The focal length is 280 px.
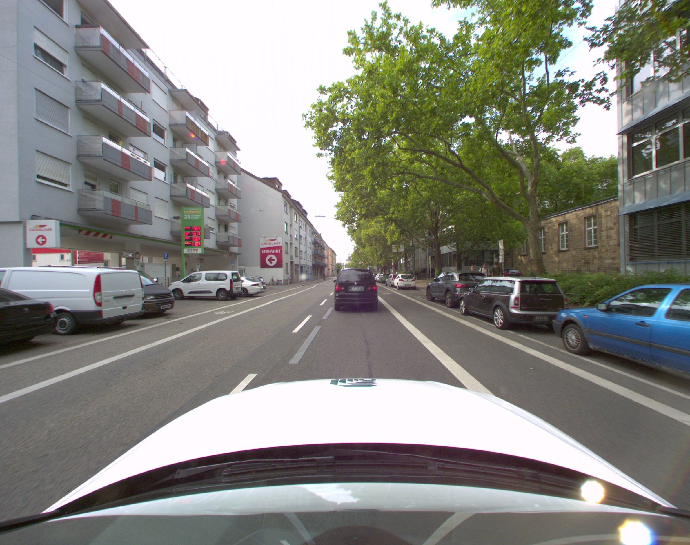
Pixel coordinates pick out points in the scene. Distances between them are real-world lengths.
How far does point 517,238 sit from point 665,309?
3078 cm

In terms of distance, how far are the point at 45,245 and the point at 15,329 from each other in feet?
29.8

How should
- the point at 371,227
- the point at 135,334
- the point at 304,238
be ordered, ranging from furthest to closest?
1. the point at 304,238
2. the point at 371,227
3. the point at 135,334

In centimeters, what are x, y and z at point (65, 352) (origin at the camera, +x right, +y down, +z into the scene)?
(-602, 170, 615)

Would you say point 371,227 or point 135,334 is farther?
point 371,227

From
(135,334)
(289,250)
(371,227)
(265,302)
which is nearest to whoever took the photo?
(135,334)

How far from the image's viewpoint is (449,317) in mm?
9644

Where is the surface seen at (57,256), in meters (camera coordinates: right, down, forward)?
(-30.68, -1.72, 30.50)

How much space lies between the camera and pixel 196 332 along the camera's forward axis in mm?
7695

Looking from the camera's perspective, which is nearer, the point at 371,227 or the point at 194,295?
the point at 194,295

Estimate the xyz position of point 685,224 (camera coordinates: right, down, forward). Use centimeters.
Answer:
(1348, -188, 1091)

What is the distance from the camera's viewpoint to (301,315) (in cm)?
1022

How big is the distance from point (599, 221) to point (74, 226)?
39809 mm

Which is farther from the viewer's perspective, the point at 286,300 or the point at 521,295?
the point at 286,300

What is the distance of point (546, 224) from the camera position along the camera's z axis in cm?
3369

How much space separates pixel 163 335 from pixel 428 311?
880 centimetres

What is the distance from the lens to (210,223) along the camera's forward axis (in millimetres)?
28959

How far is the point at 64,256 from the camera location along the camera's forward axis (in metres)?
30.5

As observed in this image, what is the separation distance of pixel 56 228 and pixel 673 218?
26235 mm

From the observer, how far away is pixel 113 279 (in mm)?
8508

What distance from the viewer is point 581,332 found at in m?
5.13

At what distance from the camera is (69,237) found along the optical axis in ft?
54.9

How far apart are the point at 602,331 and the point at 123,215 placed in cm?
2072
